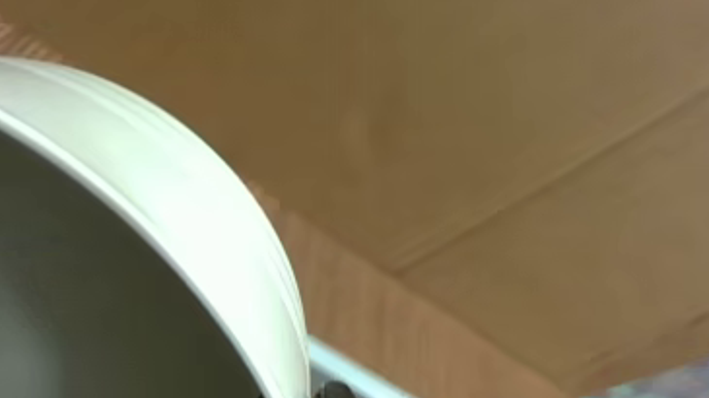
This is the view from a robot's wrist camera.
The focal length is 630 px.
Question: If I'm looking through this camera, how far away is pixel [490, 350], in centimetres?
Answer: Approximately 50.1 centimetres.

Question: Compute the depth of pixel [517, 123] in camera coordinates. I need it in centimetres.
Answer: Approximately 36.6 centimetres.

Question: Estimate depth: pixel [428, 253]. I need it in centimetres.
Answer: Approximately 44.5 centimetres.

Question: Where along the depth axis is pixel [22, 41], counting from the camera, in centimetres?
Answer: Approximately 34.9 centimetres.

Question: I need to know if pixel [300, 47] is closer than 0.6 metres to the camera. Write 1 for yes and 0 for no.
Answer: 1

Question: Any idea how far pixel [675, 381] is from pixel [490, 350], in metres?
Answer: Approximately 0.160 metres.

